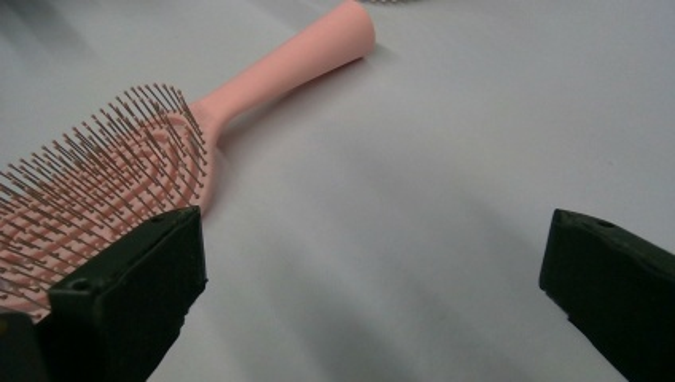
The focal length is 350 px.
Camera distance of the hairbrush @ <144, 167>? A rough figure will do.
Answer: 17 cm or so.
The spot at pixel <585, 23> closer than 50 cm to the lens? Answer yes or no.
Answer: yes
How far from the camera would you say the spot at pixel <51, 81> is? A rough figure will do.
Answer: 22 cm from the camera.
